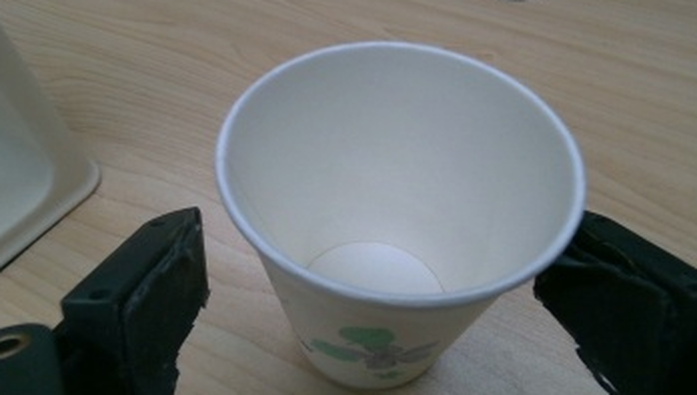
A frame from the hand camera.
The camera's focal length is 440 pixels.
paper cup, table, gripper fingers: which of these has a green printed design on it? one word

Cup

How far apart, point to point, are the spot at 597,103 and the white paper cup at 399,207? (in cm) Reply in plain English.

Somewhere around 16.2 cm.

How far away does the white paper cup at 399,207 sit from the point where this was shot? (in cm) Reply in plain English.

Looks like 12.7 cm.

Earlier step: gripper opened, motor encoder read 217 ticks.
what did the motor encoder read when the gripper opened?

It read 217 ticks.

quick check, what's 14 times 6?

14 times 6 is 84.

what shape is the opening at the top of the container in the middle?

round, looks oval at this angle

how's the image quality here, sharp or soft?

It's a bit soft and low-res, but the main object is still easy to make out.

